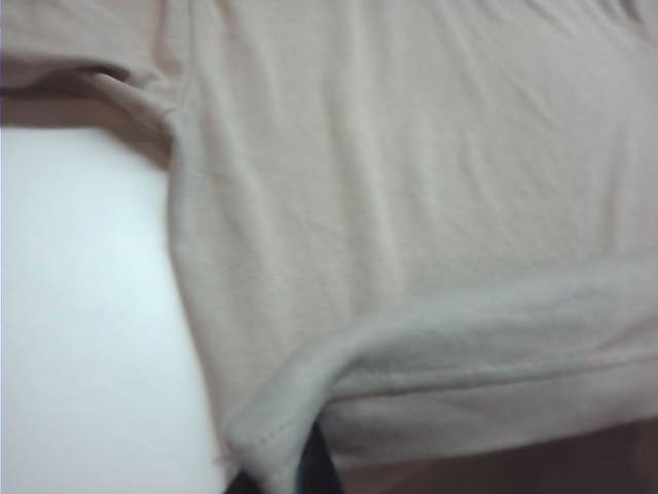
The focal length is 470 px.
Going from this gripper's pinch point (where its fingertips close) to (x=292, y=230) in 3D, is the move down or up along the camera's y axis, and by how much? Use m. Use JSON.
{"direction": "up", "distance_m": 0.048}

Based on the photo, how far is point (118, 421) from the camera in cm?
19.6

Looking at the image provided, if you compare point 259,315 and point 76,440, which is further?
point 259,315

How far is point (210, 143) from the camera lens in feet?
0.84

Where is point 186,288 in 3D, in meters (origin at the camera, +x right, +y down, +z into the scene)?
(-0.072, 0.019, 0.224)

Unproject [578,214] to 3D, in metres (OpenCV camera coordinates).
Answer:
(0.166, -0.023, 0.324)

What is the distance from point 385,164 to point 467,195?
5.7 centimetres

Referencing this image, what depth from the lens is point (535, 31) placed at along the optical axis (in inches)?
15.82

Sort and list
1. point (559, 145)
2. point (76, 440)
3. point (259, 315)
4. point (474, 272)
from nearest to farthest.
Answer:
point (76, 440)
point (259, 315)
point (474, 272)
point (559, 145)

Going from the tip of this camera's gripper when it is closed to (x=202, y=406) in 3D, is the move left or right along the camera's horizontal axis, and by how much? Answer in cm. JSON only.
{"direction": "left", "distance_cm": 5.1}

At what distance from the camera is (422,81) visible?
327 millimetres

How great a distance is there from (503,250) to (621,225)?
0.366ft

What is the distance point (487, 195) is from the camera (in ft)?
0.99

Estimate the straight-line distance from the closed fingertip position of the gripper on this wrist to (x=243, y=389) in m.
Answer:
0.13

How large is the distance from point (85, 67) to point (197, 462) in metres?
0.19

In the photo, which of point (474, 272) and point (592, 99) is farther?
point (592, 99)

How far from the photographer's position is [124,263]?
22.2 centimetres

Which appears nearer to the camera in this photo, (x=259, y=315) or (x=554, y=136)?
(x=259, y=315)

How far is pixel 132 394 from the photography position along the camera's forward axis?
20.1 cm

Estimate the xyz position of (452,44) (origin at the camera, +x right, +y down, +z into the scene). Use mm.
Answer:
(88, -155, 358)

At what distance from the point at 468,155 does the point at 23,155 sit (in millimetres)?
255

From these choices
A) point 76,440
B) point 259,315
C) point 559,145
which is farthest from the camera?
point 559,145

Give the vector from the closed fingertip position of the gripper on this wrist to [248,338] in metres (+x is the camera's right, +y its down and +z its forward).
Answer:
(-0.034, 0.005, 0.128)

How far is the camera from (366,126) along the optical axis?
0.30 meters

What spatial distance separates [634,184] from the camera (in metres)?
0.36

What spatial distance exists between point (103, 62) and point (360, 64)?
0.527ft

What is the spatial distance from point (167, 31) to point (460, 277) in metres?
0.23
